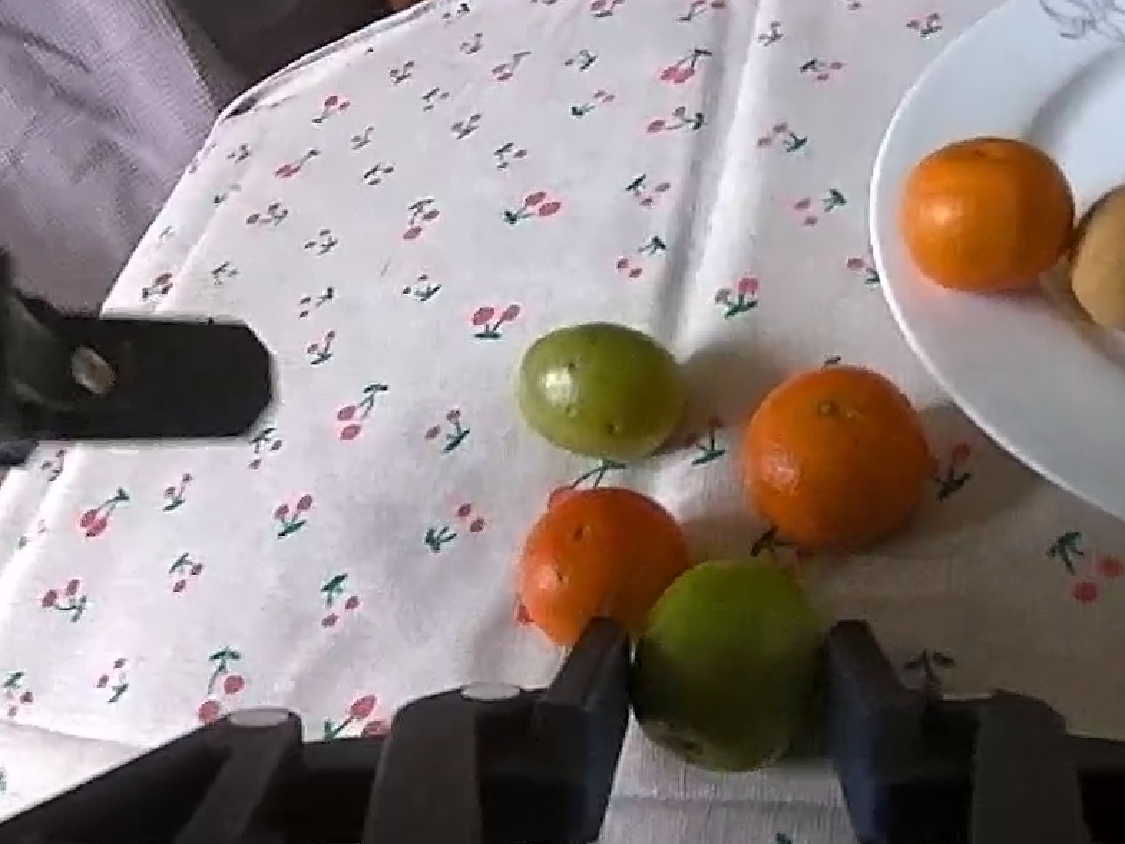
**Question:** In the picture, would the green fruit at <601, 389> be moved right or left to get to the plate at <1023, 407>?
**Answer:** right

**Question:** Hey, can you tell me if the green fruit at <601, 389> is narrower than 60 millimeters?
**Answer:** yes

